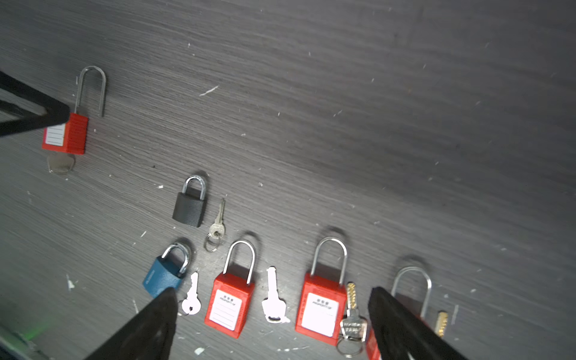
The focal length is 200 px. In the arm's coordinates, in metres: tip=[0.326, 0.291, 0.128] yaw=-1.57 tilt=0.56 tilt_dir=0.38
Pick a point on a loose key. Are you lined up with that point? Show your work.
Loose key: at (274, 299)
Where the gripper would land: (300, 240)
Offset right in the picture: about -0.027 m
Offset up in the picture: about -0.057 m
Picture right, in the arm's axes = (cos(yaw), sin(yaw)) = (cos(-1.57), sin(-1.57)) = (0.001, -1.000)
Picture up, in the arm's axes = (-sin(yaw), cos(yaw)) = (1.000, 0.001)
Move = offset right * picture right + offset up * picture up = -0.027 * (0.001, -1.000) + (-0.057) * (1.000, 0.001) = (-0.057, 0.027) m
Goal = tip + move = (0.326, 0.291) + (-0.057, 0.027) = (0.269, 0.318) m
Distance to move = sqrt((-0.057)^2 + 0.027^2) = 0.063 m
Lined up (within 0.02 m)? 0.063 >= 0.02, so no
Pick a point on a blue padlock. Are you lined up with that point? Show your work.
Blue padlock: at (163, 277)
Where the gripper would land: (300, 240)
Offset right in the picture: about -0.144 m
Offset up in the picture: about -0.039 m
Picture right, in the arm's axes = (cos(yaw), sin(yaw)) = (cos(-1.57), sin(-1.57)) = (0.001, -1.000)
Picture up, in the arm's axes = (-sin(yaw), cos(yaw)) = (1.000, 0.001)
Move = offset right * picture right + offset up * picture up = -0.144 * (0.001, -1.000) + (-0.039) * (1.000, 0.001) = (-0.039, 0.144) m
Goal = tip + move = (0.326, 0.291) + (-0.039, 0.144) = (0.287, 0.435) m
Distance to move = sqrt((-0.039)^2 + 0.144^2) = 0.149 m
Lined up (within 0.02 m)? 0.149 >= 0.02, so no
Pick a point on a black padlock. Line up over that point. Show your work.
Black padlock: at (189, 207)
Where the gripper would land: (300, 240)
Offset right in the picture: about -0.115 m
Offset up in the picture: about 0.032 m
Picture right, in the arm's axes = (cos(yaw), sin(yaw)) = (cos(-1.57), sin(-1.57)) = (0.001, -1.000)
Picture up, in the arm's axes = (-sin(yaw), cos(yaw)) = (1.000, 0.001)
Move = offset right * picture right + offset up * picture up = -0.115 * (0.001, -1.000) + 0.032 * (1.000, 0.001) = (0.032, 0.115) m
Goal = tip + move = (0.326, 0.291) + (0.032, 0.115) = (0.358, 0.406) m
Distance to move = sqrt(0.032^2 + 0.115^2) = 0.119 m
Already lined up (within 0.02 m)? 0.119 >= 0.02, so no
